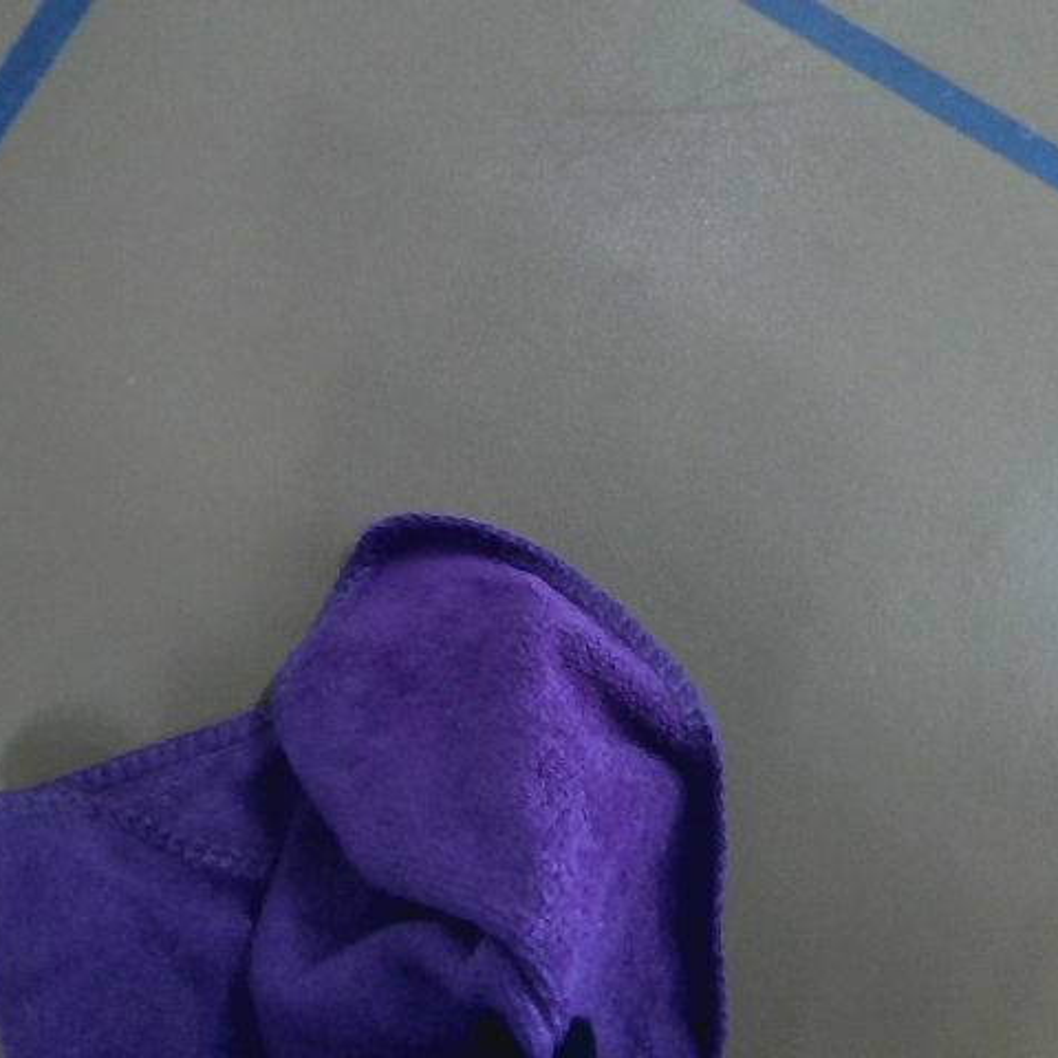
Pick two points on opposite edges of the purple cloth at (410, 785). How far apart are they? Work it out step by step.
Actual span ≈ 14.5 cm
Edges: (40, 785), (719, 785)
Apparent span = 719 − 40 = 679 px
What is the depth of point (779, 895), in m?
0.232
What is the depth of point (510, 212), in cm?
23.9
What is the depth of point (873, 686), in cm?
23.9
